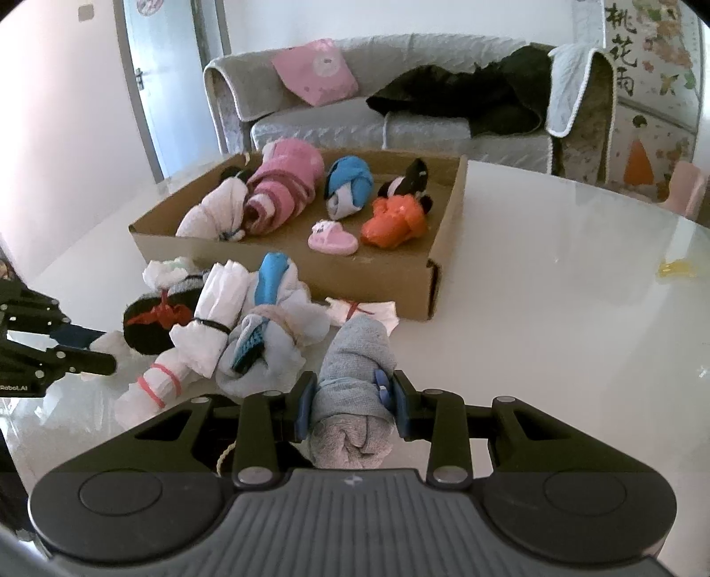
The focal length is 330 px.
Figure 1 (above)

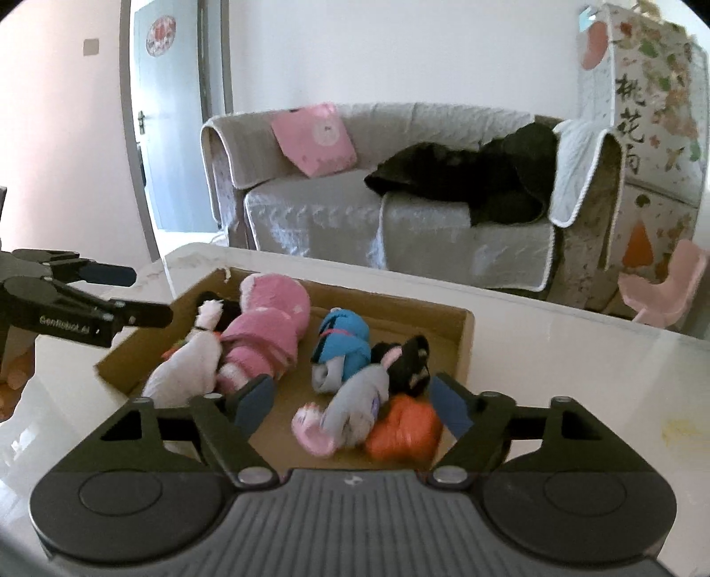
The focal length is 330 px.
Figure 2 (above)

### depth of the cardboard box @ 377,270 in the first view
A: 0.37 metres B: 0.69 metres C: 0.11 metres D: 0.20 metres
D

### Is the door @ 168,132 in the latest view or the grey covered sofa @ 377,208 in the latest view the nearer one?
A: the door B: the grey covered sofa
B

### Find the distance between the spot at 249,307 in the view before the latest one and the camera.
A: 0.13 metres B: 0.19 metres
B

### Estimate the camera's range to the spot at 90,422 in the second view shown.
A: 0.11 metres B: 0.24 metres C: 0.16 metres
B

